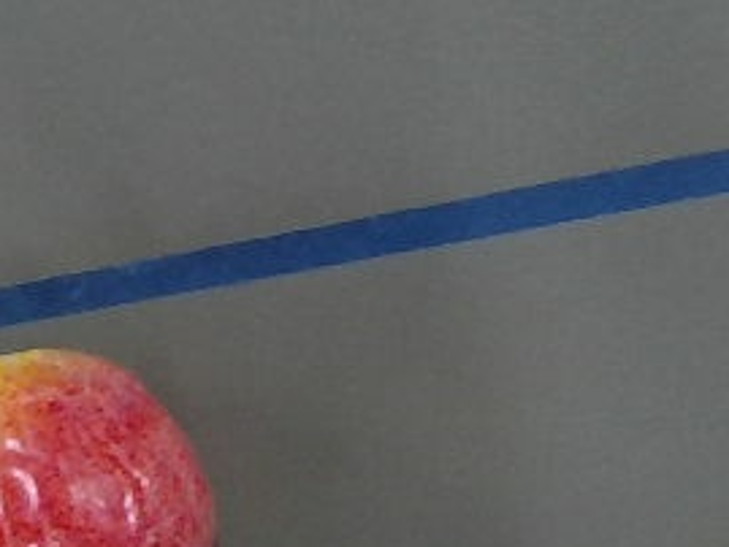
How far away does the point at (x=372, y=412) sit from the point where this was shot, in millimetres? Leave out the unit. 304
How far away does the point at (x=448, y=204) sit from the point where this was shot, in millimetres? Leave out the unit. 300
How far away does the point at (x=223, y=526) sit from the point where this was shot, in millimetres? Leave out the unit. 308
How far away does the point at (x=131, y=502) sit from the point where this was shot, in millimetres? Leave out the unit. 251
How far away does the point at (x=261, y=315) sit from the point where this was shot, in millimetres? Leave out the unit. 306
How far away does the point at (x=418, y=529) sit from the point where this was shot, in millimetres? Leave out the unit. 304
